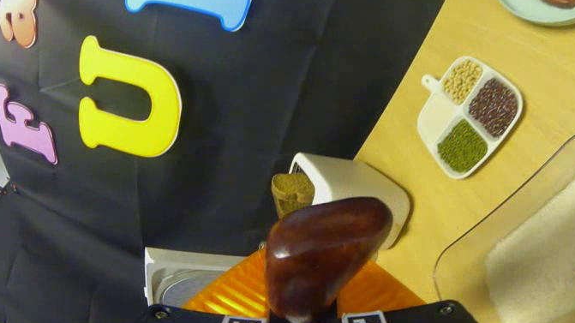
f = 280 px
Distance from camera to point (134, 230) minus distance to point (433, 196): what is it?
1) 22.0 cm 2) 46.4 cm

2

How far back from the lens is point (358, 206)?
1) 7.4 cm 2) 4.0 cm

1

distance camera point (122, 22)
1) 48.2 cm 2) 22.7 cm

1

